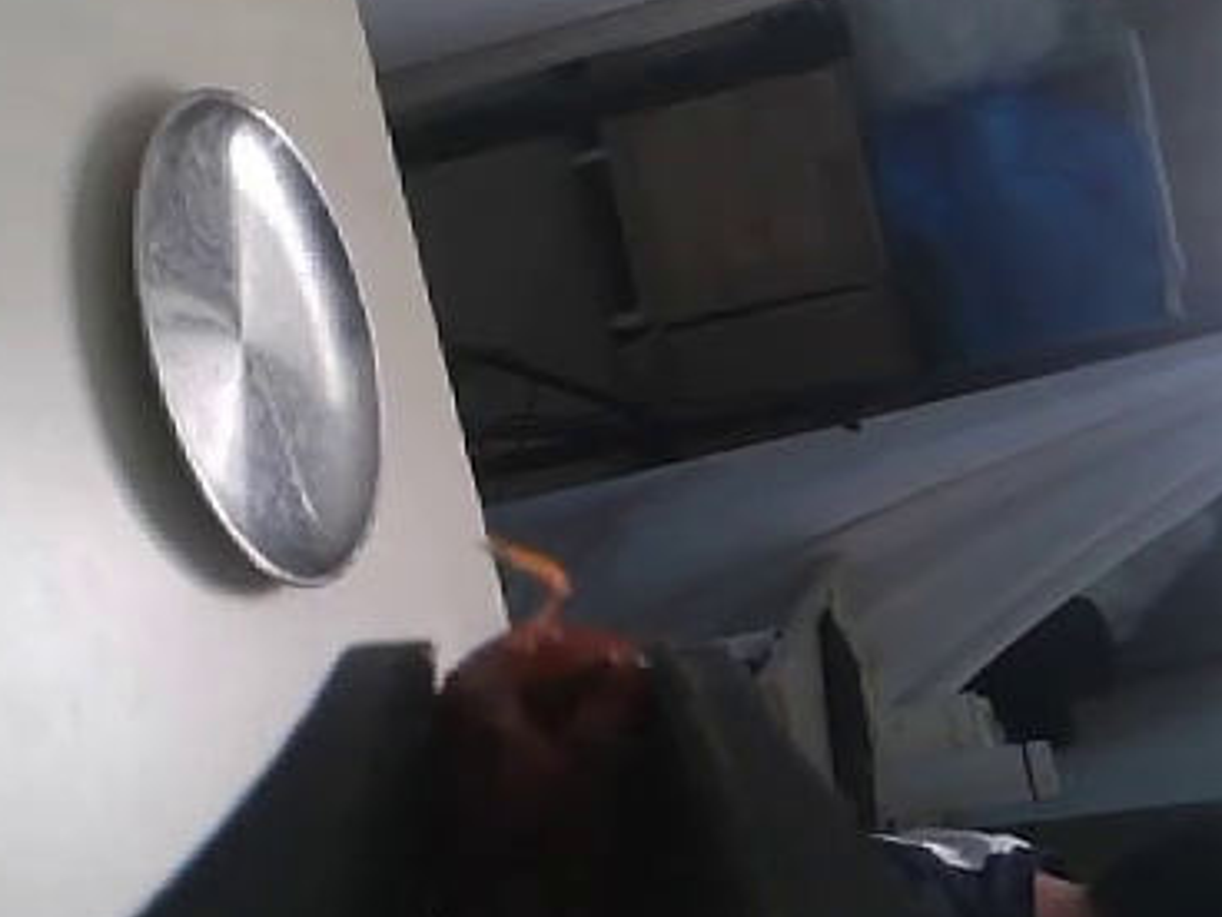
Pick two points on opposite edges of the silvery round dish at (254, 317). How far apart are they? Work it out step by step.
Actual size ≈ 20.2 cm
Edge pixels: (193, 94), (325, 578)
Size in pixels = √((325 - 193)² + (578 - 94)²) = 502 px
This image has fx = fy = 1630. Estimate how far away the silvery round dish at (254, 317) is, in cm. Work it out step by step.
Distance from the camera = focal length · actual size / size in pixels = 1630 · 20.2 / 502 = 65.6 cm
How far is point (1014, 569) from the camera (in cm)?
221.3
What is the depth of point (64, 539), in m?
0.517
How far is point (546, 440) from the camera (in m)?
2.630
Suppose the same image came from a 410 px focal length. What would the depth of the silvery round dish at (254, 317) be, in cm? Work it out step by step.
Distance from the camera = focal length · actual size / size in pixels = 410 · 20.2 / 502 = 16.5 cm
